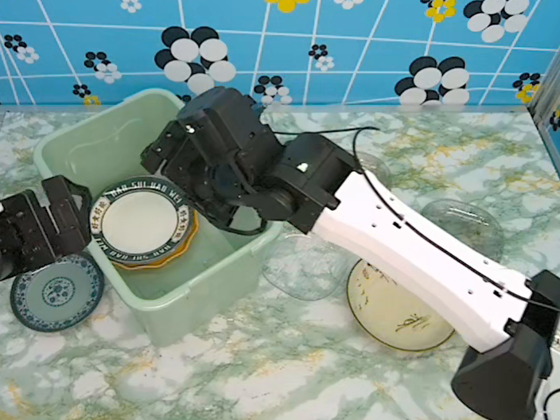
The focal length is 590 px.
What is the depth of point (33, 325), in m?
0.92
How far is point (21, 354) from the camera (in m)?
0.90
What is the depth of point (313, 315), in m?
0.94
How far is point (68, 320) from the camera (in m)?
0.93
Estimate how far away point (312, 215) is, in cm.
51.8
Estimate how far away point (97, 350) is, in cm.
90.9
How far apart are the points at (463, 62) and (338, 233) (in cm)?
81.0
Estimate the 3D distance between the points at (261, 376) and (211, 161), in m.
0.45
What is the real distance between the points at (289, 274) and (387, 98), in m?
0.48
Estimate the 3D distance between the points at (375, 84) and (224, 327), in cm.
61.4
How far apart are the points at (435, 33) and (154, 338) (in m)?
0.77
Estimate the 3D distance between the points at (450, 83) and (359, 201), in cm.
81.9
